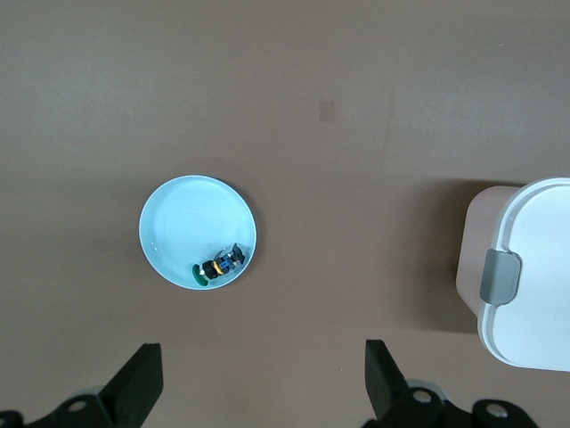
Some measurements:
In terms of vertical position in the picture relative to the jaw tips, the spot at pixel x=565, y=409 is further down.
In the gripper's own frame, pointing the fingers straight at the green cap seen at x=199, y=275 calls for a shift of 0.128m to the left and 0.060m down.
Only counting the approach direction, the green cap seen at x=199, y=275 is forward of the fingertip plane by 0.367m.
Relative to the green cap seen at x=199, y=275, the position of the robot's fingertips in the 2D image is lower.
